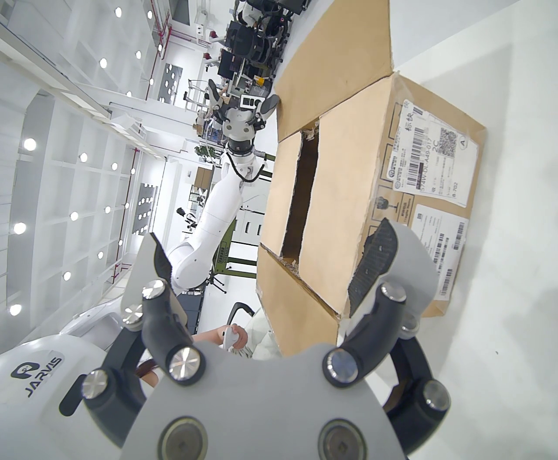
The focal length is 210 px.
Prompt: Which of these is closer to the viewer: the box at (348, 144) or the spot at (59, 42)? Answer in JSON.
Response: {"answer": "box at (348, 144)"}

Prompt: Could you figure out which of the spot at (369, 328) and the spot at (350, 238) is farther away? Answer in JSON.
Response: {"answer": "spot at (350, 238)"}

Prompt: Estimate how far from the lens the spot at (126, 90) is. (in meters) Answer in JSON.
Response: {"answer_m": 5.366}

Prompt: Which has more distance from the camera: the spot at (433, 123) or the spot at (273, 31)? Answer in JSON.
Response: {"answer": "spot at (273, 31)"}

